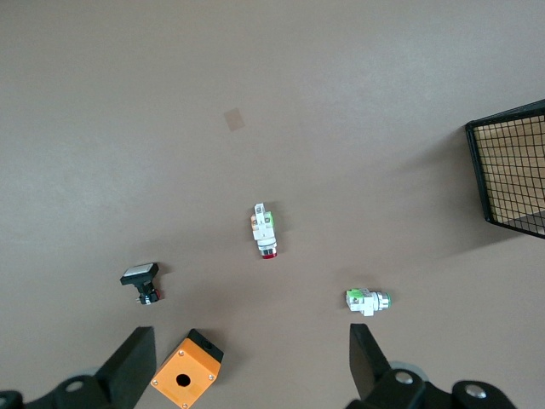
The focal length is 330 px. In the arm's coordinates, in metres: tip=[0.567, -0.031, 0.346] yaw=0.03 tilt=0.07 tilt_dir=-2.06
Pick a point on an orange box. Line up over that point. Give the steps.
Orange box: at (190, 370)
Going straight down, the gripper lands at: (277, 213)
Error right in the image ≈ -0.132 m
Error up in the image ≈ -0.225 m
Image right, in the arm's axes = (cos(yaw), sin(yaw)) = (cos(0.03), sin(0.03)) = (1.000, 0.030)
Image up, in the arm's axes = (-sin(yaw), cos(yaw)) = (-0.030, 1.000)
Move = error right · image right + error up · image up = -0.132 · (1.000, 0.030) + (-0.225) · (-0.030, 1.000) = (-0.125, -0.229) m
Target = tip + move = (0.567, -0.031) + (-0.125, -0.229) = (0.442, -0.260) m
Distance to move = √((-0.125)² + (-0.229)²) = 0.261 m
Lined up before the move (within 0.02 m)? 0.261 ≥ 0.02, so no
